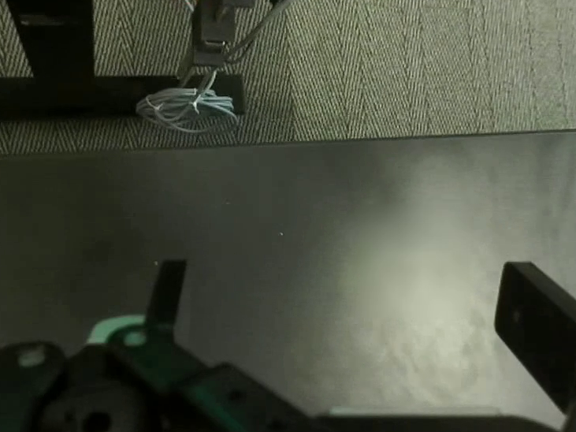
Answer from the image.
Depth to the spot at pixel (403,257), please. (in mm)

Roughly 388 mm from the viewpoint.

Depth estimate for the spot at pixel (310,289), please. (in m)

Maybe 0.368 m.

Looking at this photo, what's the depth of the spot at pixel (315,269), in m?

Maybe 0.369 m.

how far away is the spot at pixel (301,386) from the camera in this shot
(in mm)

367 mm from the camera.

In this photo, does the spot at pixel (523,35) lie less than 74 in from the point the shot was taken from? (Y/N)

Y

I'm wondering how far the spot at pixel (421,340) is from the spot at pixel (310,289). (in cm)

8.6 cm or so.

